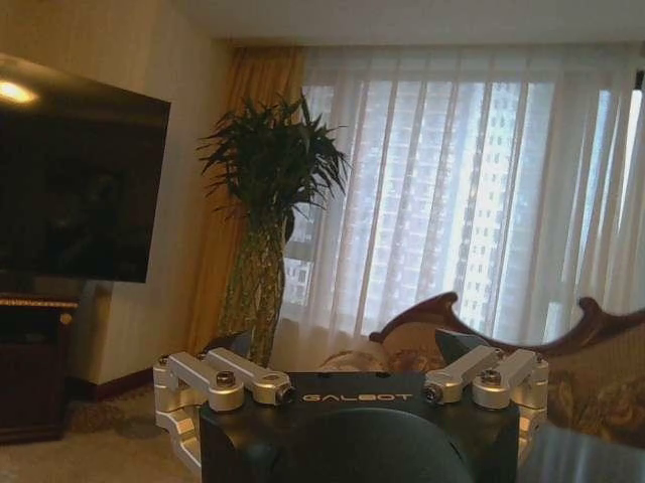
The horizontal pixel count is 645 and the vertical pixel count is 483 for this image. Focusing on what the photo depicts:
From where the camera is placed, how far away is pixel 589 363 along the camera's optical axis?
1601 millimetres

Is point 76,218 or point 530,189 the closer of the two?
point 76,218

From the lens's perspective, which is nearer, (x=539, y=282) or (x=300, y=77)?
(x=539, y=282)

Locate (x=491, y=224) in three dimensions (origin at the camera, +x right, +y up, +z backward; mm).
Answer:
(998, 136, -2354)

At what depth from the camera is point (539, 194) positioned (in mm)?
2284

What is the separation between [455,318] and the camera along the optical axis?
6.085ft

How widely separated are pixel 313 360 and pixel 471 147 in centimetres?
169.4

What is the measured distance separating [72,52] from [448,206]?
2395 millimetres

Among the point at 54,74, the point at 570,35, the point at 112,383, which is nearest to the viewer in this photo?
the point at 54,74

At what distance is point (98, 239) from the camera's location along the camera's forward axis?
6.121 ft

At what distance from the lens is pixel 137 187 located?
1950 mm

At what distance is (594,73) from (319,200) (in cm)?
174.7

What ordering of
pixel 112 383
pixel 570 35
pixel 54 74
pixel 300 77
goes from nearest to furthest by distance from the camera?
pixel 54 74, pixel 570 35, pixel 112 383, pixel 300 77

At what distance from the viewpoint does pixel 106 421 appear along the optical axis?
199.0 cm

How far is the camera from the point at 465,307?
2.359m

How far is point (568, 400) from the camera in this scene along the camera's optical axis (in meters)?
1.475

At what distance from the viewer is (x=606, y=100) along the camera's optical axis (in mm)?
2203

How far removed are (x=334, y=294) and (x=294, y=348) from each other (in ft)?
1.557

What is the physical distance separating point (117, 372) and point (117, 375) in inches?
0.72

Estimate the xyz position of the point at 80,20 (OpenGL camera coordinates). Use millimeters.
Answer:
(-1398, 1309, -2263)

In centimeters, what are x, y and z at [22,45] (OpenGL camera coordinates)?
(-176.2, 118.7, -231.3)

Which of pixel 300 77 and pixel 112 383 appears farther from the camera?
pixel 300 77

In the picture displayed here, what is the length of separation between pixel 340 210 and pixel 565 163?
4.458ft
